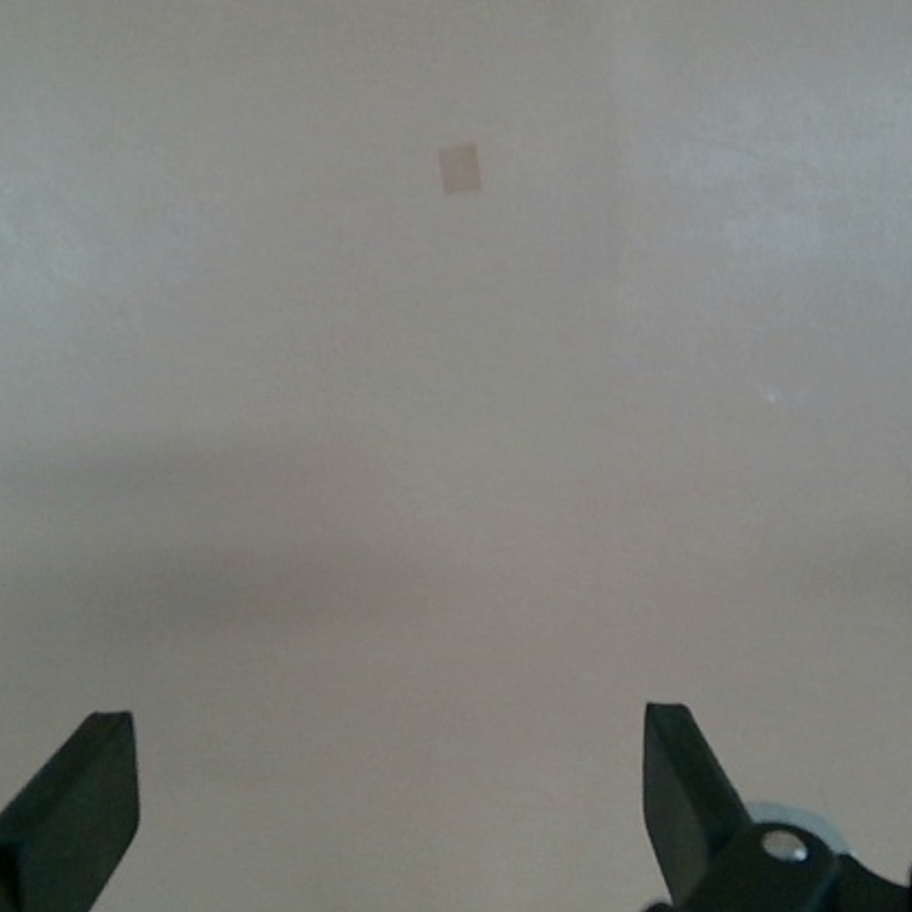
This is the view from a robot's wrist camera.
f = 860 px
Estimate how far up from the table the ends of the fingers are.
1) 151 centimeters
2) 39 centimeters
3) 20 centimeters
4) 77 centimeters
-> 2
